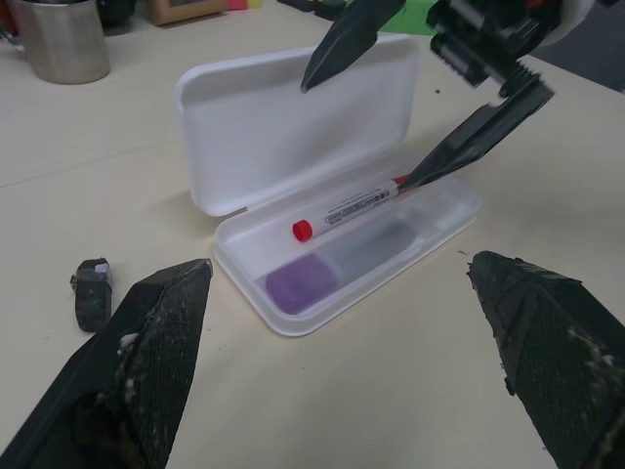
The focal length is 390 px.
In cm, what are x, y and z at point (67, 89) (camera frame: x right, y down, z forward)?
(-24.6, -14.9, 37.6)

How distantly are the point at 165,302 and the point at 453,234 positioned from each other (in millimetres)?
260

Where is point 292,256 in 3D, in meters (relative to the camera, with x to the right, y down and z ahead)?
(-0.016, 0.011, 0.257)

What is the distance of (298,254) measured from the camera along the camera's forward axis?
0.259 meters

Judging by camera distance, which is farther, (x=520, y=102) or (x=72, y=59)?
(x=72, y=59)

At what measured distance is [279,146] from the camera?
264mm

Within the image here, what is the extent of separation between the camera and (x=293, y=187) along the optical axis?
288 mm

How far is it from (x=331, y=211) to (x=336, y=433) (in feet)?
0.501

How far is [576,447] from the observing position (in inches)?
2.53

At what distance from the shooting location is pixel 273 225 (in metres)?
0.272

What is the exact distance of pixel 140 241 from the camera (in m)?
0.249

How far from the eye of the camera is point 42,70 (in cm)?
37.5

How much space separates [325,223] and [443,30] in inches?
5.46

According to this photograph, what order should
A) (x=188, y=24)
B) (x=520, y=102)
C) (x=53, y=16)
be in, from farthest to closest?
(x=188, y=24)
(x=53, y=16)
(x=520, y=102)

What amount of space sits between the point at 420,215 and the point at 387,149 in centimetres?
7.3

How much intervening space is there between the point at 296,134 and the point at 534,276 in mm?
216

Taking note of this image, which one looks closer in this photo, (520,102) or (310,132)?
(520,102)

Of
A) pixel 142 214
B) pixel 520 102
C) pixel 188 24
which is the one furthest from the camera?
pixel 188 24

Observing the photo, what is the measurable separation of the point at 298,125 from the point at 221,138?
6.3 cm

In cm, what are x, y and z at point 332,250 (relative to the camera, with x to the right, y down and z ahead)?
(1.1, 0.8, 25.7)

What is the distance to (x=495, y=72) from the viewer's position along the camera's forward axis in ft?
0.612

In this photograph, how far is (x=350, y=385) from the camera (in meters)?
0.203

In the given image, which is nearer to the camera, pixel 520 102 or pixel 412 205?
pixel 520 102
